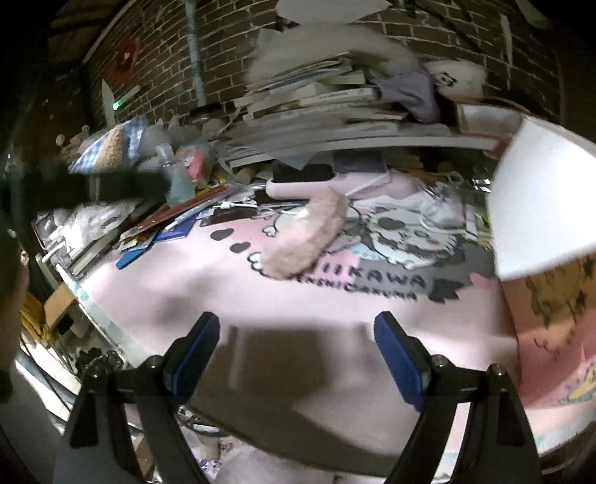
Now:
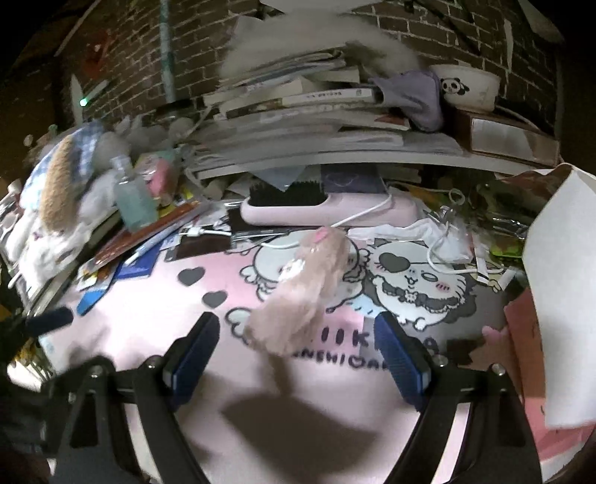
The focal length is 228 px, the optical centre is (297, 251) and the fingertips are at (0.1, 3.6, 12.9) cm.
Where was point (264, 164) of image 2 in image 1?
[285, 152]
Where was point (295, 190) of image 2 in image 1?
[308, 169]
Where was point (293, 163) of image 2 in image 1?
[307, 150]
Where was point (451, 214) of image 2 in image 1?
[446, 189]
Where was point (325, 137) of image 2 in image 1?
[333, 128]
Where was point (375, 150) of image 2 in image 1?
[374, 137]
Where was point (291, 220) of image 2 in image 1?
[306, 194]
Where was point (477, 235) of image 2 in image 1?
[471, 206]
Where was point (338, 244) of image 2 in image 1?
[337, 198]
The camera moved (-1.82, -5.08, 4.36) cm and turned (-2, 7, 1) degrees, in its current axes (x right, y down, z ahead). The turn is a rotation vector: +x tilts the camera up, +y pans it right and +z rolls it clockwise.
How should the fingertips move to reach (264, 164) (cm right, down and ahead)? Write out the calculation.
In image 1: (285, 152)
Lens distortion: too large to triangulate
Estimated depth ~ 25.4 cm
Right of the camera ~ -4.0 cm
Down from the camera ~ -10.4 cm
Offset = (right, down, depth) - fingertips = (-4.0, -10.4, 25.4) - (0.1, 3.6, 12.9) = (-4.1, -14.0, 12.5) cm
Would closing now pinch that exact spot? no
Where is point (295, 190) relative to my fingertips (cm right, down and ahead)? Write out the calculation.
In image 1: (308, 169)
Lens distortion: too large to triangulate
Estimated depth ~ 23.3 cm
Right of the camera ~ -0.2 cm
Down from the camera ~ -6.5 cm
Offset = (right, down, depth) - fingertips = (-0.2, -6.5, 23.3) - (0.1, 3.6, 12.9) = (-0.3, -10.1, 10.4) cm
Would closing now pinch that exact spot? no
